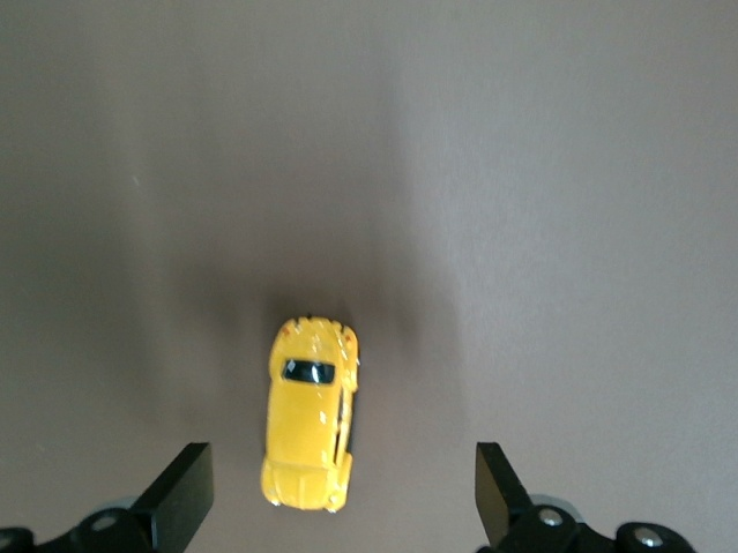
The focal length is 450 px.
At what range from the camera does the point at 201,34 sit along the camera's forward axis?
8.92 inches

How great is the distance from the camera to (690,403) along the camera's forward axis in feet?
0.765

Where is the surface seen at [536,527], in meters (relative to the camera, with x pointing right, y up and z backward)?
(0.038, -0.056, -0.099)

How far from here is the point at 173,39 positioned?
0.748ft

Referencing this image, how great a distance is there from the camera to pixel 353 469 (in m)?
0.253

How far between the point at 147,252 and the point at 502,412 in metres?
0.213

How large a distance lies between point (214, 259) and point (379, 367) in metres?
0.107

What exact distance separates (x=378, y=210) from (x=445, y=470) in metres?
0.149

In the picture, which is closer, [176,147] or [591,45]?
[591,45]

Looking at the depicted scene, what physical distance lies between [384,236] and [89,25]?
0.185 meters

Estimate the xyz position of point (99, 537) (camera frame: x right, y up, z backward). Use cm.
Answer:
(-6.0, -5.8, -9.8)

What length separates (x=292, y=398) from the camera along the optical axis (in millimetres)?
214

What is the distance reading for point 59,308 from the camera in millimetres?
253

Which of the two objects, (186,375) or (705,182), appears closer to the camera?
(705,182)

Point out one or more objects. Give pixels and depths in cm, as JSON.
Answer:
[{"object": "car", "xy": [310, 417], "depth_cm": 21.3}]

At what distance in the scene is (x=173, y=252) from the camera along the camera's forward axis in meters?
0.243

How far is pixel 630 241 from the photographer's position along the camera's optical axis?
22.4cm
